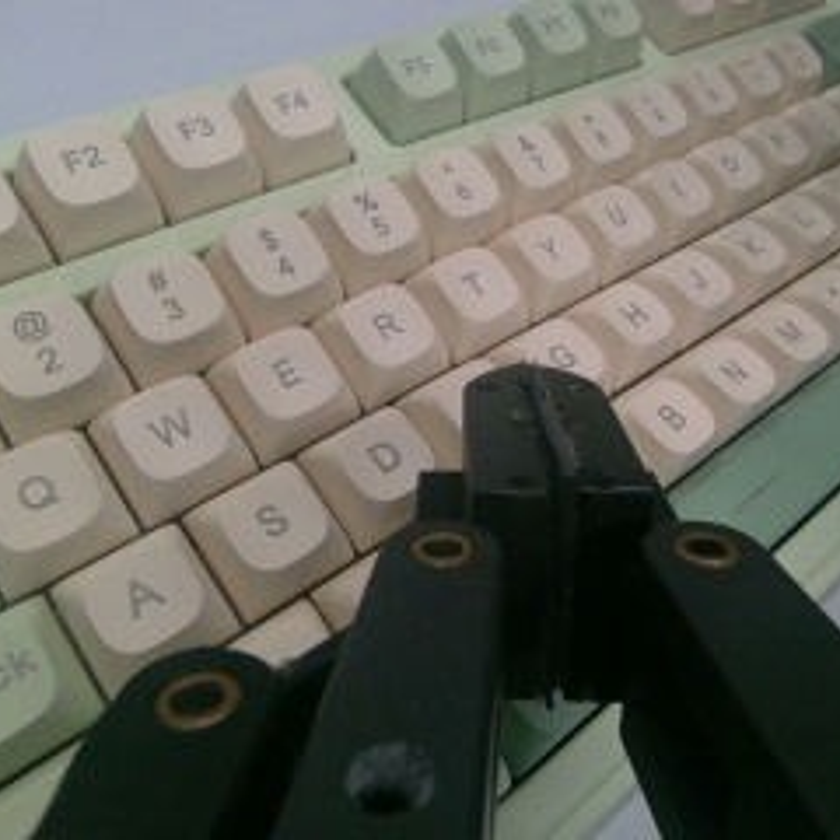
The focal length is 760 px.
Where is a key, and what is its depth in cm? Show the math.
Pixel: (285, 376)
Edge pixels: (255, 344), (314, 439)
Size in the image = √((314 − 255)² + (439 − 344)²) = 112 px
True size ≈ 1.7 cm
Distance = focal length × true size / size in the image = 760 × 1.7 / 112 = 11.5 cm
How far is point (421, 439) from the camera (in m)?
0.12
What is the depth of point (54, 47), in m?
0.18
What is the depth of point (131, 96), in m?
0.18
